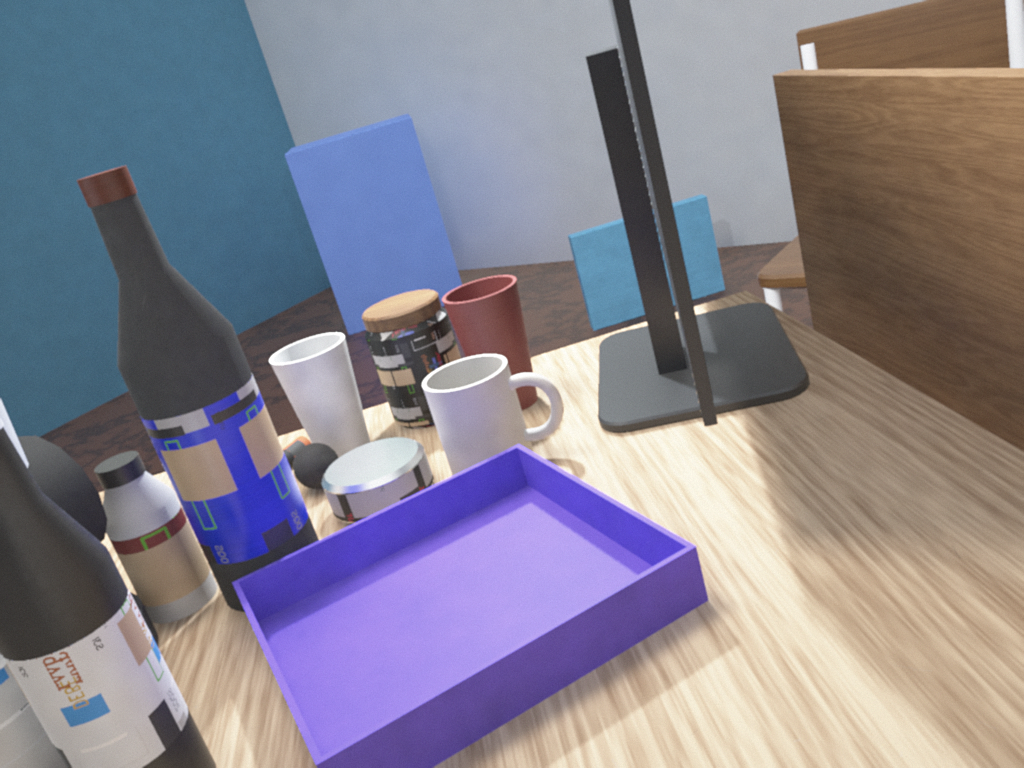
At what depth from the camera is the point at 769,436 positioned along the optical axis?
65.6 cm

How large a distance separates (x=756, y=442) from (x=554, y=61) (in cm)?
335.5

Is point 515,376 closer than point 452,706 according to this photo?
No

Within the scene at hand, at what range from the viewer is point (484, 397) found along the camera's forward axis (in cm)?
68.7

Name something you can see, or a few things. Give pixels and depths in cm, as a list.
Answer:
- cup [323, 391]: 79.2 cm
- monitor [728, 334]: 83.2 cm

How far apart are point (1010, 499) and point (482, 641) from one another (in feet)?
1.017

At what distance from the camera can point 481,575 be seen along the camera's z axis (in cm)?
58.4

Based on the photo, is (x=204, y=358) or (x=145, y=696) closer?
(x=145, y=696)

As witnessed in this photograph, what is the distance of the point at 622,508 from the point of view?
548mm

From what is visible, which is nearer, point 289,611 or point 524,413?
point 289,611

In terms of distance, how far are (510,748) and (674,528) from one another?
0.634 feet

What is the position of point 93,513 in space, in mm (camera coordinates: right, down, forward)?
(-267, 82, 578)

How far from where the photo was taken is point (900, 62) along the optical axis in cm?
179.5

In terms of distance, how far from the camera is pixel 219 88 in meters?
4.464

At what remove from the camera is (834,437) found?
0.630 m

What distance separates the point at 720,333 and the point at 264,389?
296.0cm

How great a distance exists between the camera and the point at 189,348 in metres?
0.564

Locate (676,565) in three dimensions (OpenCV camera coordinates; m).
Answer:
(0.088, 0.097, 0.487)
